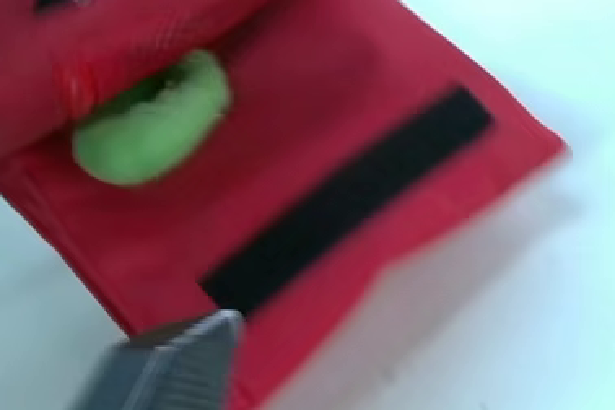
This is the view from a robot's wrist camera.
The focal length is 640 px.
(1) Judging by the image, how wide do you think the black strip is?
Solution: Approximately 2.1 centimetres.
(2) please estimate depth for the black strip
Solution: Roughly 22.0 centimetres.
